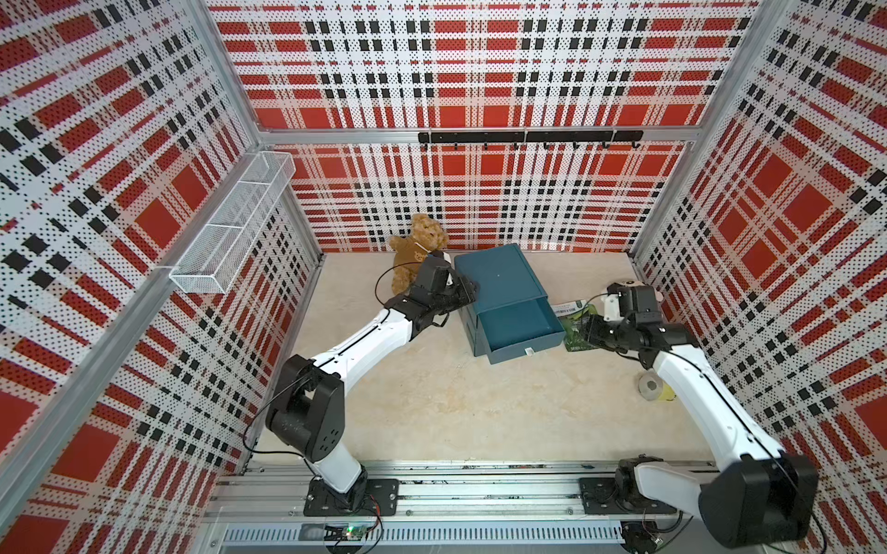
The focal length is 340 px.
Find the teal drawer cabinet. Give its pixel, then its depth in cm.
(512, 311), 81.1 cm
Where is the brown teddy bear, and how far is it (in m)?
(427, 235), 1.117 m
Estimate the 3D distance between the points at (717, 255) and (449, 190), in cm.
77.9
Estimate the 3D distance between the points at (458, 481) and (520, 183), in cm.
85.5
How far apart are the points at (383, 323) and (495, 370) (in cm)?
46.7
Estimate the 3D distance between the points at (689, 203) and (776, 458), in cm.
80.4
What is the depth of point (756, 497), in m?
0.39
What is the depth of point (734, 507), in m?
0.40
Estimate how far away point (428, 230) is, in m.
1.13
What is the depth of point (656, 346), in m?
0.54
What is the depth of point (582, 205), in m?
1.14
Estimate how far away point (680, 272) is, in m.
1.04
